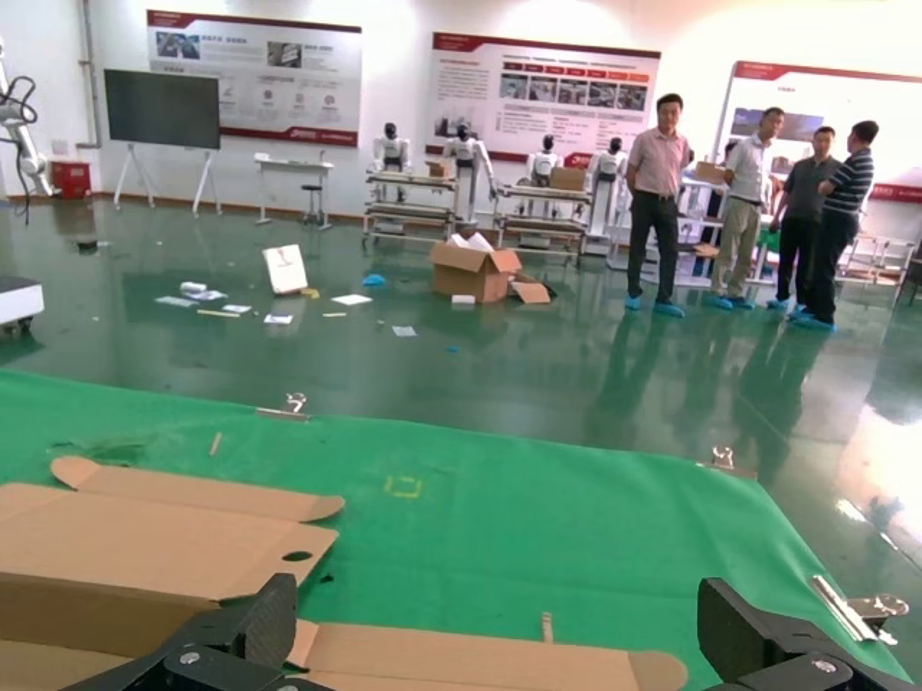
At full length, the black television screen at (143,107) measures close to 45.4 in.
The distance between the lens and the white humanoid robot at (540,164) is 235.5 in.
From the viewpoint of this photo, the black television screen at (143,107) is 234.7 in away.
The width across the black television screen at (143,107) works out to 27.2 in.
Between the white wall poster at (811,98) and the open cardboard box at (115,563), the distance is 254.9 in.
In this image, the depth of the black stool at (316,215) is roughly 249.3 in.
